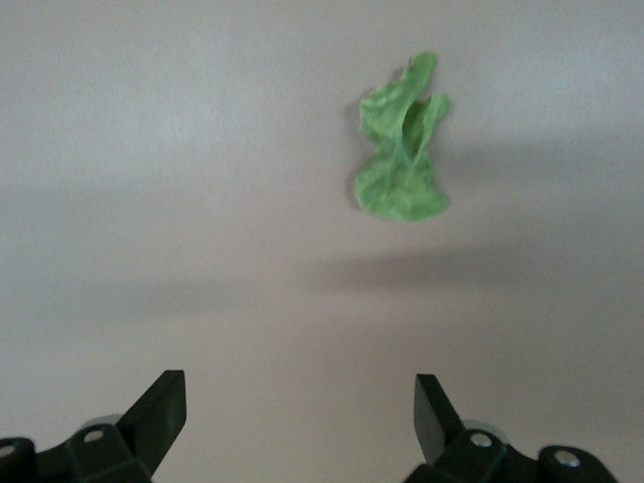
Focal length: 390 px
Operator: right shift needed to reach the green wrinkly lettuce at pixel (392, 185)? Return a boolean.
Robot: true
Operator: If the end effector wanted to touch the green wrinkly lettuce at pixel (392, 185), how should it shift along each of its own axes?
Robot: right by 63 millimeters, up by 96 millimeters, forward by 148 millimeters
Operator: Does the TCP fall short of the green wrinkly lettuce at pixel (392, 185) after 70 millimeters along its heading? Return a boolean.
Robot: true
